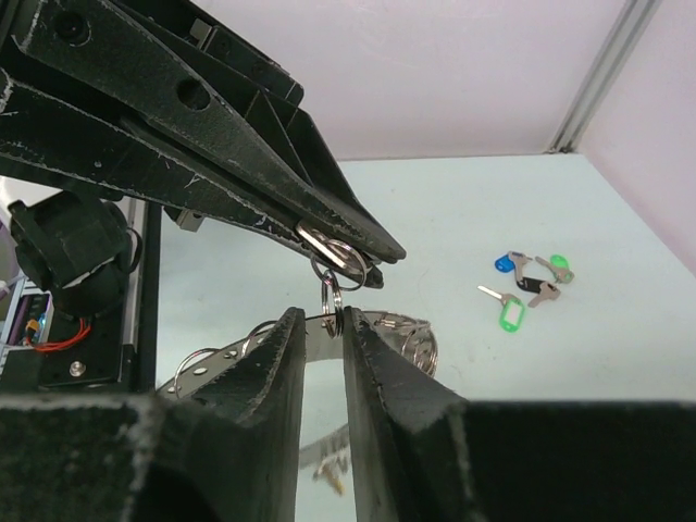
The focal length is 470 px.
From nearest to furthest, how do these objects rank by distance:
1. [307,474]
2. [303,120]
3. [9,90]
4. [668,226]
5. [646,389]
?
[9,90] < [303,120] < [307,474] < [646,389] < [668,226]

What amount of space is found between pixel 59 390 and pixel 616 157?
2.758 feet

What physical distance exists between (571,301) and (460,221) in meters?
0.177

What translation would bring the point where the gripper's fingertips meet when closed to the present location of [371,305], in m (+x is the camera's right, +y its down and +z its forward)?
(0.034, 0.034, 0.399)

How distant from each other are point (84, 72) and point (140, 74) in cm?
1.4

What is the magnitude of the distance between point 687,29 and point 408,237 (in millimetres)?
472

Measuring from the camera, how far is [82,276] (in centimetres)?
40.6

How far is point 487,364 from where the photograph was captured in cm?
51.5

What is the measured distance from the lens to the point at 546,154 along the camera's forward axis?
2.674 feet

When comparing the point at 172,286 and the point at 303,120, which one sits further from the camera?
the point at 172,286

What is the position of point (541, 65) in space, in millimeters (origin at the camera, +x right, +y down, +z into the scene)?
(307, -312, 758)

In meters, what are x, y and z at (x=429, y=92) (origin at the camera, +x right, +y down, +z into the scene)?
(0.128, -0.267, 0.751)

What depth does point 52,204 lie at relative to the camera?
1.256 feet

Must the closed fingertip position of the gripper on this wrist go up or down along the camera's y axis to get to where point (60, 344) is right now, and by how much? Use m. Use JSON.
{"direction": "down", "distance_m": 0.064}

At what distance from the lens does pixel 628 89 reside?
2.447ft

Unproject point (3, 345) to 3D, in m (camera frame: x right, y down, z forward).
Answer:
(-0.342, 0.084, 0.445)

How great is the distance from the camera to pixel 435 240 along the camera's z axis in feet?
2.088

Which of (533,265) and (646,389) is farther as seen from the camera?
(533,265)

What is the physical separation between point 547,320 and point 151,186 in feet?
1.744

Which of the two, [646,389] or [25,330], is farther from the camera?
[646,389]

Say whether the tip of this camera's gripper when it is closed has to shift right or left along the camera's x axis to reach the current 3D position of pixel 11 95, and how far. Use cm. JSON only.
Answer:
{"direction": "left", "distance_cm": 7.8}

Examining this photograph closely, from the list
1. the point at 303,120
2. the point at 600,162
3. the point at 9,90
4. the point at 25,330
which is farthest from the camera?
the point at 600,162

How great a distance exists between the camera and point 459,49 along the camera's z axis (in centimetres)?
70.6

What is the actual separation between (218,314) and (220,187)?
1.286 ft

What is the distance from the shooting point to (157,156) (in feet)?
0.443

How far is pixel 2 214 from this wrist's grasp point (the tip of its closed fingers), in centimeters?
36.1

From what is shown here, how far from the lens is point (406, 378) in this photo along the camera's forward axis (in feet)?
0.288
